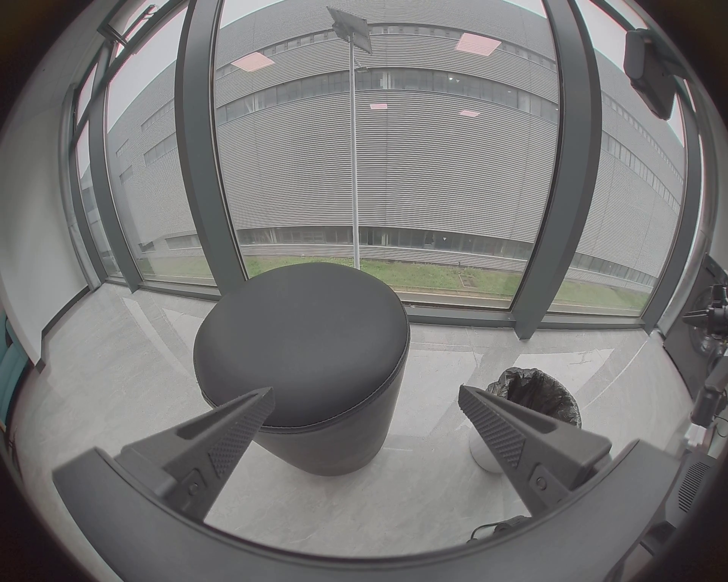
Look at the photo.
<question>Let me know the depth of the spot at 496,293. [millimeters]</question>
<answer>842 millimeters</answer>
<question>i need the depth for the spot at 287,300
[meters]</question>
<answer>0.277 meters</answer>
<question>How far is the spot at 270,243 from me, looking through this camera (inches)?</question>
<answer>34.2 inches</answer>
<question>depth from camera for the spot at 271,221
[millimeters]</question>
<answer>807 millimeters</answer>
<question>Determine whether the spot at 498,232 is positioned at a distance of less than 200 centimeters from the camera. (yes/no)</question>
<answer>yes</answer>
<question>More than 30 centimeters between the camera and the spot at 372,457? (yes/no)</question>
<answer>yes</answer>
